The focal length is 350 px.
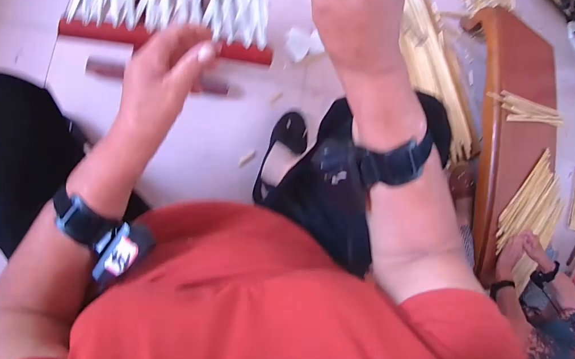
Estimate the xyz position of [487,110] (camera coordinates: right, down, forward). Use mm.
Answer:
(612, -176, 924)

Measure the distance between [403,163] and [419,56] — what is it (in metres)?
0.746

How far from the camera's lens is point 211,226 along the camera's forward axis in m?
0.372

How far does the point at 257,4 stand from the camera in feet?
1.561

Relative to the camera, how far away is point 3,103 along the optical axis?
1.591 metres

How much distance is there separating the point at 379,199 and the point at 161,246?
0.216 meters

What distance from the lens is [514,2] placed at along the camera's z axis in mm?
1236

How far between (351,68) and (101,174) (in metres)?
0.223

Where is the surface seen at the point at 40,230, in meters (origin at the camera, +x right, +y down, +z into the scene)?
(-0.220, 0.060, 0.260)

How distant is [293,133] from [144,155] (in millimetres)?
545

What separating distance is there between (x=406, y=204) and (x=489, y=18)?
3.177 ft

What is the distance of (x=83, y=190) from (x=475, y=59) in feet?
4.252

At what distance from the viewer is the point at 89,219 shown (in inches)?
10.88

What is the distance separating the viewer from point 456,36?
1.037 metres

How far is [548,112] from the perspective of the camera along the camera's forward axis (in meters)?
0.960

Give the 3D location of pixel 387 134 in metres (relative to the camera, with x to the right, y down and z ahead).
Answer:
(0.081, -0.033, 0.271)

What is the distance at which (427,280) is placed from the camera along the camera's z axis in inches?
11.25

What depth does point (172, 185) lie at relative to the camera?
796mm
